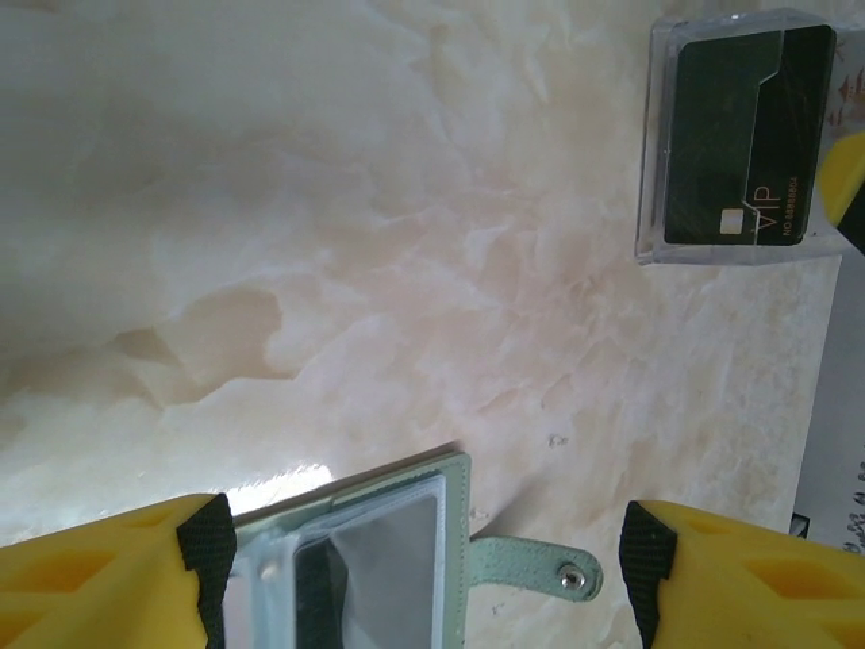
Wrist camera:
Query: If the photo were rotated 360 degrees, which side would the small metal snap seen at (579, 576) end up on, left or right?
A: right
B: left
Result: A
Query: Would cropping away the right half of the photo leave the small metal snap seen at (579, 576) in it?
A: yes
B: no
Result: B
